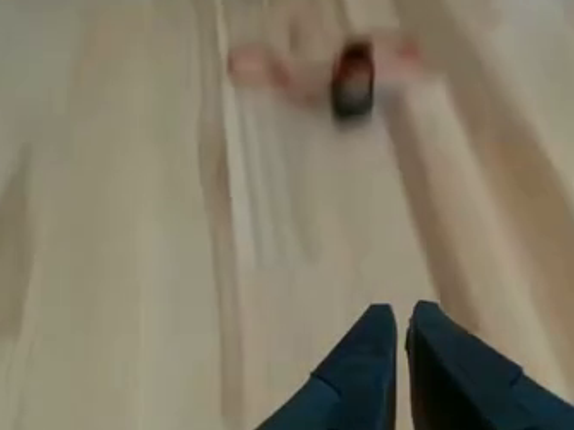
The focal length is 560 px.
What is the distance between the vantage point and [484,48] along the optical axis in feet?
1.15

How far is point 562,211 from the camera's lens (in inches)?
10.66

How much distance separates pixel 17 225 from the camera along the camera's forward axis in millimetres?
286

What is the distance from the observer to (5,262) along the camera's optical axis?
0.896 feet

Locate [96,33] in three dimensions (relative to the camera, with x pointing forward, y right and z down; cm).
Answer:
(37.4, -12.0, -11.6)

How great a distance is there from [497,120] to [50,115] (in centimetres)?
25.5

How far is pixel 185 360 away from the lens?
0.782 ft

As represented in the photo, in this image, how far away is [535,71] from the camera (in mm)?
334

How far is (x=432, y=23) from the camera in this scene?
0.37m

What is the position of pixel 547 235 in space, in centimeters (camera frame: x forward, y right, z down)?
(26.2, 12.9, 1.0)

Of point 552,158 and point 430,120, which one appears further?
point 430,120

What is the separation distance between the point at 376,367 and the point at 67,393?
0.20 m

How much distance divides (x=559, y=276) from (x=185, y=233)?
180mm

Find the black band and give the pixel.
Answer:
(353, 81)

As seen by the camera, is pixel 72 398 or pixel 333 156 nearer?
pixel 72 398

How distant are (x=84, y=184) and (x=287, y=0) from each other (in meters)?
0.19

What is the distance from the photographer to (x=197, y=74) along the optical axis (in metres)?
0.35

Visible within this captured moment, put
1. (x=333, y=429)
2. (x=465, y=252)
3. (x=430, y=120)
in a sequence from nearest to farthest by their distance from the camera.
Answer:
1. (x=333, y=429)
2. (x=465, y=252)
3. (x=430, y=120)
